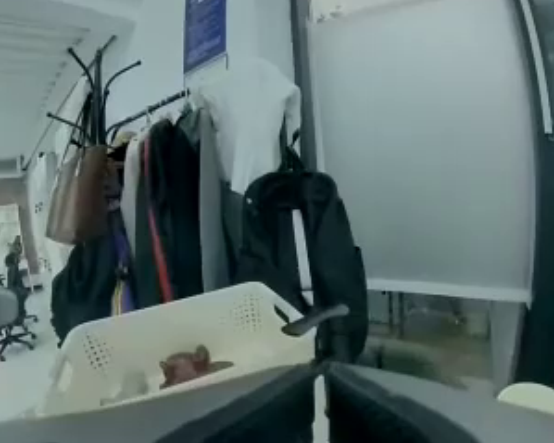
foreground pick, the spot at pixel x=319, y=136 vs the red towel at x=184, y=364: the red towel at x=184, y=364
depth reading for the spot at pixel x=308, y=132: 120.8cm
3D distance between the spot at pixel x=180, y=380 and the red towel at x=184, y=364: 3.5cm
